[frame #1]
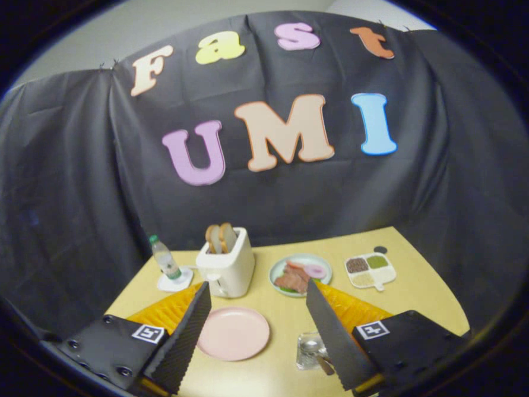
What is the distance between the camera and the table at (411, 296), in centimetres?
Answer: About 37.1 cm.
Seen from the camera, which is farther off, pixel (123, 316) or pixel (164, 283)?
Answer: Pixel (164, 283).
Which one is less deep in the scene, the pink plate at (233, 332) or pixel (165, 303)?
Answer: Pixel (165, 303).
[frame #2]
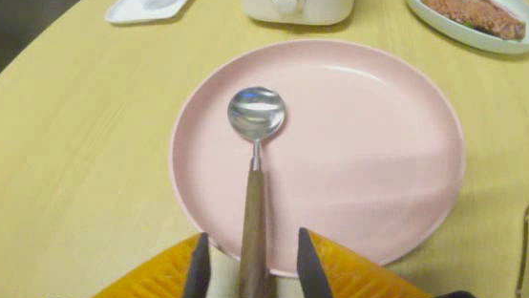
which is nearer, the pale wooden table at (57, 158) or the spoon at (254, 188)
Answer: The spoon.
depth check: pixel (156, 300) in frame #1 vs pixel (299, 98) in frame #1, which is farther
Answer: Pixel (299, 98) in frame #1.
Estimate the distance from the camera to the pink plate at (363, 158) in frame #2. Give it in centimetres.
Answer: About 21.9 cm.
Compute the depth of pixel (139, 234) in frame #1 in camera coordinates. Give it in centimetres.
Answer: About 89.3 cm.
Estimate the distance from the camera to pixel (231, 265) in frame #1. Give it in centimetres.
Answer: About 48.5 cm.
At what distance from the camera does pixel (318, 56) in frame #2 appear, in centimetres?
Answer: About 27.4 cm.
